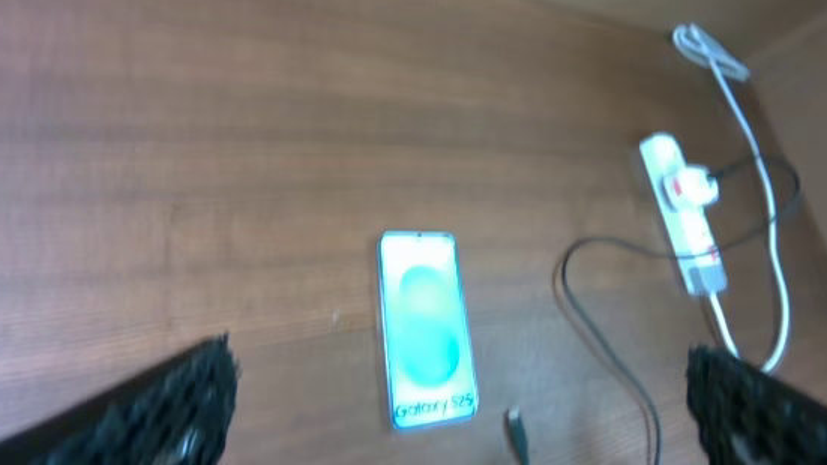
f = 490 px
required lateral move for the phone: Left
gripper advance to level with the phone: 21 centimeters
